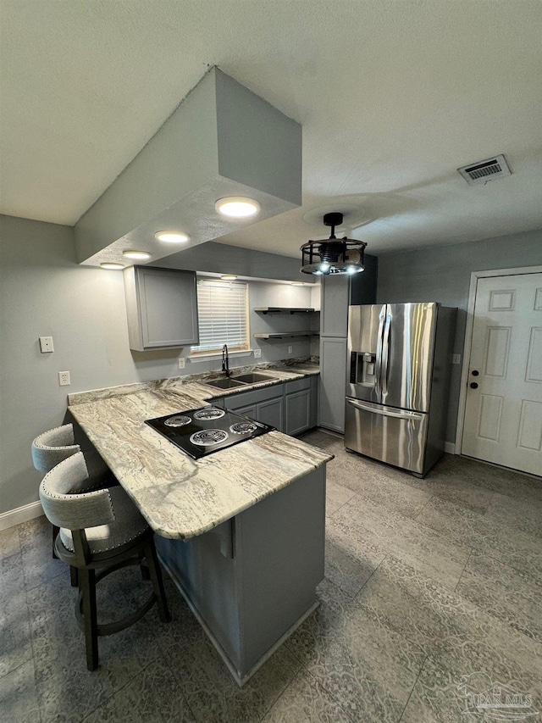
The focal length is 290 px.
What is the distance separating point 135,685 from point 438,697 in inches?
53.0

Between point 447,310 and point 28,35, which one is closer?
point 28,35

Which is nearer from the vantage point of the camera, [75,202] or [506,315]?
[75,202]

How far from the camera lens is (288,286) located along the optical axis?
4352 mm

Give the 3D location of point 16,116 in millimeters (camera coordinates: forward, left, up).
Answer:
(1144, 1007, 969)

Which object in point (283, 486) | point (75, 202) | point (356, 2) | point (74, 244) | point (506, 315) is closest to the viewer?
point (356, 2)

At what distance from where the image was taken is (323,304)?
3.88 meters

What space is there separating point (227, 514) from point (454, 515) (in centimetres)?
229

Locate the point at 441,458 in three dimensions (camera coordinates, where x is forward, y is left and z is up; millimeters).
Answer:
(3439, -2032, -1150)

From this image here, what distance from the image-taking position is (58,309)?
2.42 metres

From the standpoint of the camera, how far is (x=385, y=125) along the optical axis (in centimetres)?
125

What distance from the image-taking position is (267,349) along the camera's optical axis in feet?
13.5

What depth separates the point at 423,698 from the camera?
1.26 metres

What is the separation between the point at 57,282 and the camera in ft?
7.85

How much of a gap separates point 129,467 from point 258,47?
172 centimetres

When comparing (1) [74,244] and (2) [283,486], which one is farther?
(1) [74,244]

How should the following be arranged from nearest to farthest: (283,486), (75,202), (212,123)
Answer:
(212,123) < (283,486) < (75,202)

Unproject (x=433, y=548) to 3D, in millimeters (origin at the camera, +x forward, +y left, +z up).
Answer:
(2072, -1163, -1343)

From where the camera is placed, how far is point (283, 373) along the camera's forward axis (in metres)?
3.88

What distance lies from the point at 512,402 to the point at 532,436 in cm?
37

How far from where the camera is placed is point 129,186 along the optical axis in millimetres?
1522

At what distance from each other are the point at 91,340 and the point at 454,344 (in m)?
3.86

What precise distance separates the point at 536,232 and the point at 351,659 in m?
3.75
